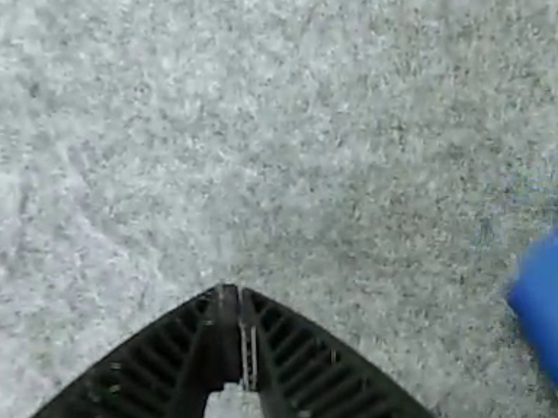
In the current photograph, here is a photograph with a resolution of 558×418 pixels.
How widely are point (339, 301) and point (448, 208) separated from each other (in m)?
0.04

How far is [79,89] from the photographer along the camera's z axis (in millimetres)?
181

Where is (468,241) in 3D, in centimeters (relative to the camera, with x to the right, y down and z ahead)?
(5.2, 0.9, 18.3)

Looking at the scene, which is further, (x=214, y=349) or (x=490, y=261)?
(x=490, y=261)

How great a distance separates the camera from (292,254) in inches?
7.11

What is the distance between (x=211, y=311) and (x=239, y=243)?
57 mm

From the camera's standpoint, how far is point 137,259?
179 mm

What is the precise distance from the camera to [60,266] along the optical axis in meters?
0.18

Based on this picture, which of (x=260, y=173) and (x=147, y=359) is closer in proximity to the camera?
(x=147, y=359)

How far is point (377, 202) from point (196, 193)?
0.163 ft

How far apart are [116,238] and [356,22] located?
0.09 meters

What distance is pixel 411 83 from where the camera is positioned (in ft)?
0.61

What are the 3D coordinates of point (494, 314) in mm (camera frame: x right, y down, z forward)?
(59, 29, 182)

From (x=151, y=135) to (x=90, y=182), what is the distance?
2.1 cm

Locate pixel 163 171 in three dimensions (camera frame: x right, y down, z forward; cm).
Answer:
(-3.2, -1.0, 18.1)

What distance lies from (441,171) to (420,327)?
4.3 cm

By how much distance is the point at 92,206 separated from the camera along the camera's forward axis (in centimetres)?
18.0

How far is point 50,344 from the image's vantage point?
177 mm

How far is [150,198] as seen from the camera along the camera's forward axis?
180mm

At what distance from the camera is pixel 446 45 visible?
7.38 inches
